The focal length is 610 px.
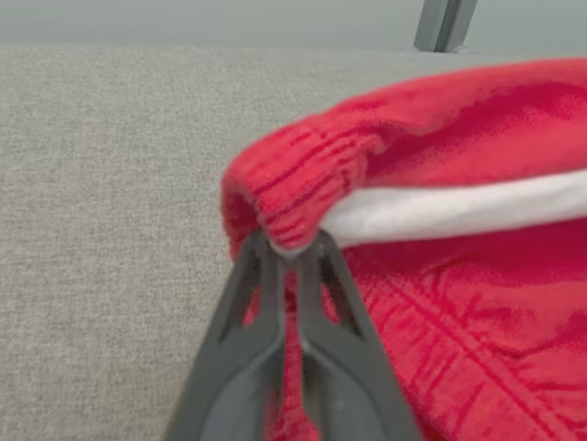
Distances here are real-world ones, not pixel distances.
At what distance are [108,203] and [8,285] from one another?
0.156 ft

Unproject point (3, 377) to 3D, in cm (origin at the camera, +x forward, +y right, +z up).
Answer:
(16.4, -7.8, -4.2)

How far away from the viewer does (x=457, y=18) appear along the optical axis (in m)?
0.679

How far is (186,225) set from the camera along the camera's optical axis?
0.708 ft

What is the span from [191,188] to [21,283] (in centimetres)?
7.0

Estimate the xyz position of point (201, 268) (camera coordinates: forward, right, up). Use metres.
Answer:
(0.200, -0.030, -0.016)

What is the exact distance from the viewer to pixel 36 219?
211 millimetres

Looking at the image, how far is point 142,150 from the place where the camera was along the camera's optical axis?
0.821ft

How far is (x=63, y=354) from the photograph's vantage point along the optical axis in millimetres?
171

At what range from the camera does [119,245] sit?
20.5 cm

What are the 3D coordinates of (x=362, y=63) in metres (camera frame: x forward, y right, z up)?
(0.348, 0.040, 0.090)

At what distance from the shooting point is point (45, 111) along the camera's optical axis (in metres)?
0.270

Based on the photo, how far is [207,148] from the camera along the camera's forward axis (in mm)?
256

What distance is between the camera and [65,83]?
0.297m

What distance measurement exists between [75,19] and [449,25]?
1.327 ft
